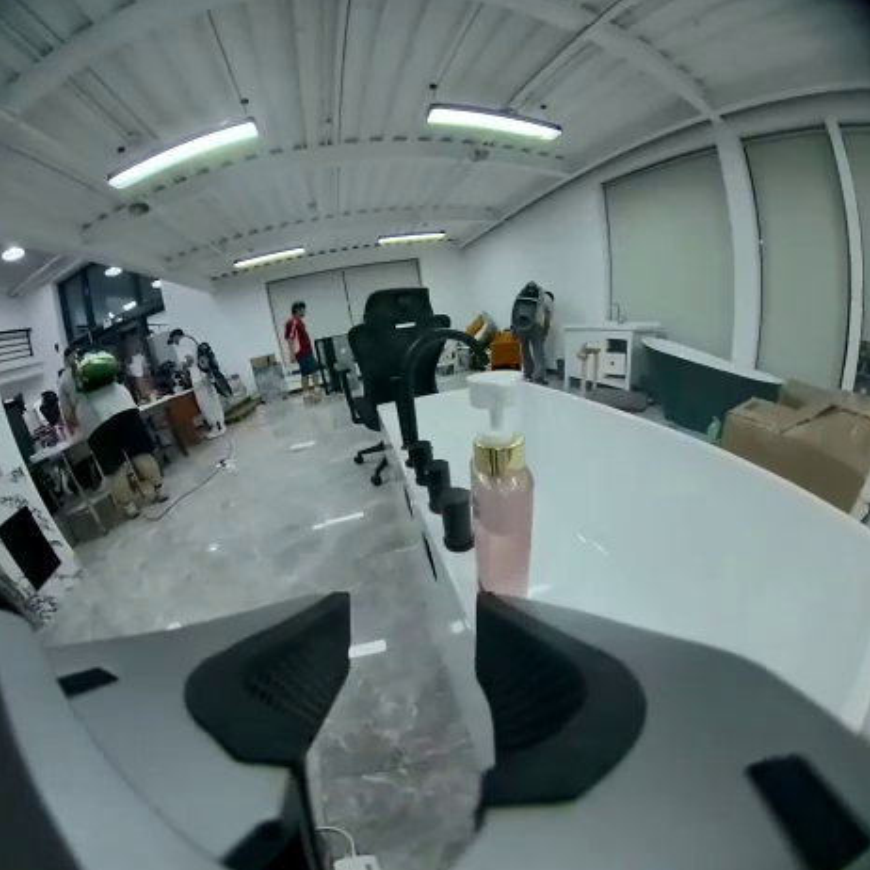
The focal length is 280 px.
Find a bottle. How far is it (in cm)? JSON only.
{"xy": [503, 483], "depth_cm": 18.1}
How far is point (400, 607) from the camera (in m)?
0.945
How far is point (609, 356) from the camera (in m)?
2.463
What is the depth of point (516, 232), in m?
3.630
